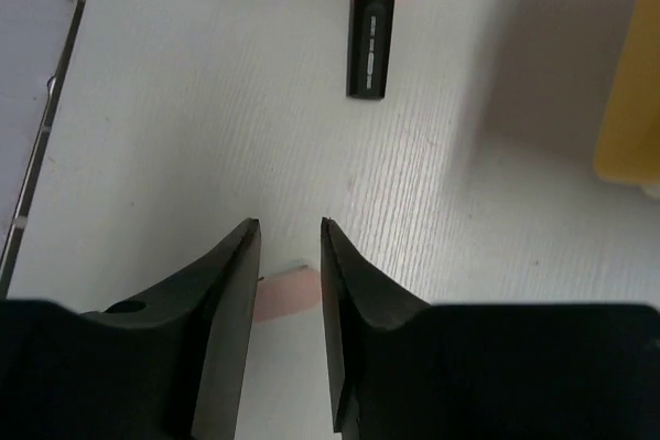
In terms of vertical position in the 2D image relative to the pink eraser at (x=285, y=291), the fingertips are further up.
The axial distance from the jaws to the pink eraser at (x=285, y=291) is 2.7 centimeters.
